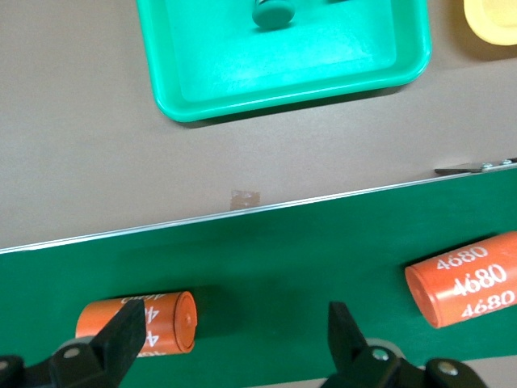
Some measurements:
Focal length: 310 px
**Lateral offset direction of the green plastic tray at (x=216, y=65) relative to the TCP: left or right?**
left

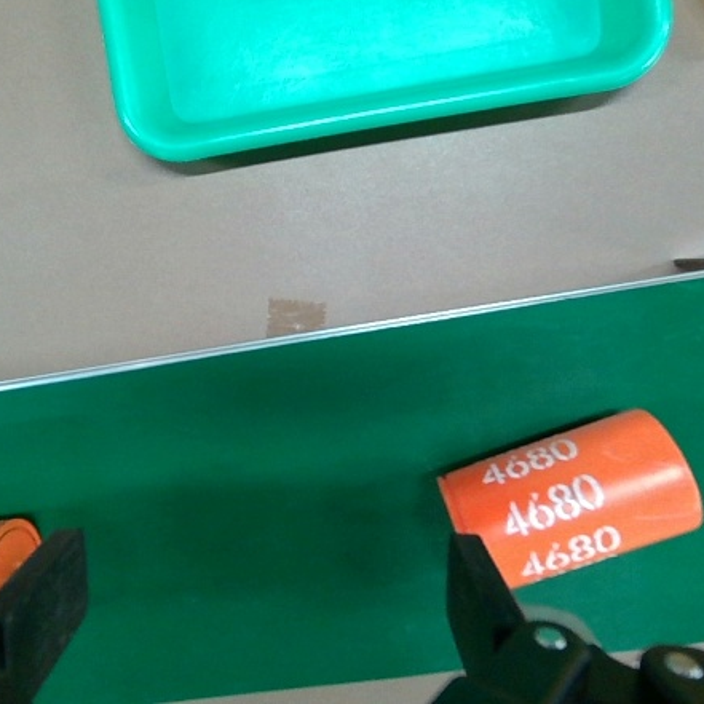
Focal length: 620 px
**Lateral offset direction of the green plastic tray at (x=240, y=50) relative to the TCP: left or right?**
left

